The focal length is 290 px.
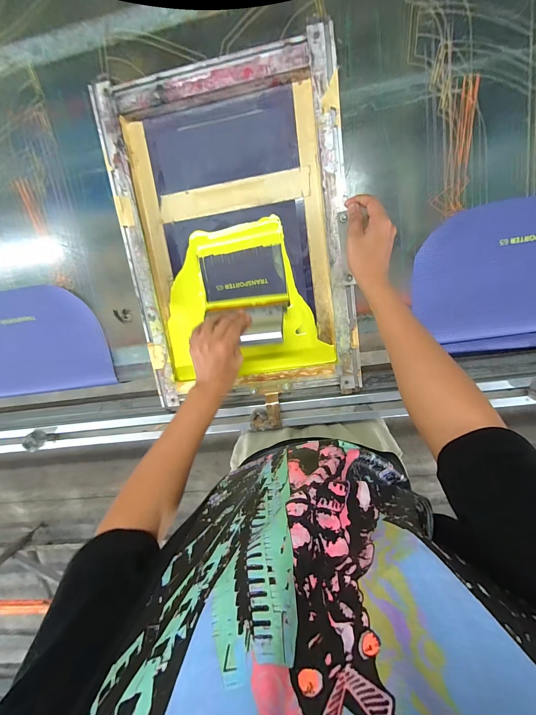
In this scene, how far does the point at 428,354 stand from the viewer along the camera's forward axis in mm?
363

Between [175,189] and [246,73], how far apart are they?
0.679ft

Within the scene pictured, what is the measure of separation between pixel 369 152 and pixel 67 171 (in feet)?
1.792

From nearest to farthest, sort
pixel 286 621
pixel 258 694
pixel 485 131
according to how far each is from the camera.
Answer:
pixel 258 694
pixel 286 621
pixel 485 131

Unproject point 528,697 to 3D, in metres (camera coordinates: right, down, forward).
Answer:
(0.129, 0.168, 0.144)

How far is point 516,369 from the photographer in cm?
54.1

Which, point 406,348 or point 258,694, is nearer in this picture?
point 258,694

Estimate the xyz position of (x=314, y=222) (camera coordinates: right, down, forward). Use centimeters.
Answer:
(8.3, -24.1, 52.0)

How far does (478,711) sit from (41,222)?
0.821 meters

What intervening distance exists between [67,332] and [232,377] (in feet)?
2.167

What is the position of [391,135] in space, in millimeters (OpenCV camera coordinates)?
(207, -372, 489)

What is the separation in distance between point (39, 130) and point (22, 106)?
4.4 cm

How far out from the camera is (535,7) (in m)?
0.439

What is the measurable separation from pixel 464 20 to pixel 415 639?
762 millimetres

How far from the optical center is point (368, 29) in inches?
17.96

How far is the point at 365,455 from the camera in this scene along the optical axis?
1.353 ft

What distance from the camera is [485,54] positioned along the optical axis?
45.1 centimetres

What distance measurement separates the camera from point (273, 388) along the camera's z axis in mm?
567

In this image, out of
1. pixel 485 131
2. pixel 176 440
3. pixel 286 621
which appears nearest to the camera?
pixel 286 621

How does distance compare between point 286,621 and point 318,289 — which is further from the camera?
point 318,289

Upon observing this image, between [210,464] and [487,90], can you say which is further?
[210,464]

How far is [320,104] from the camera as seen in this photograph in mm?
456

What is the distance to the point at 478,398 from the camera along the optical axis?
329mm
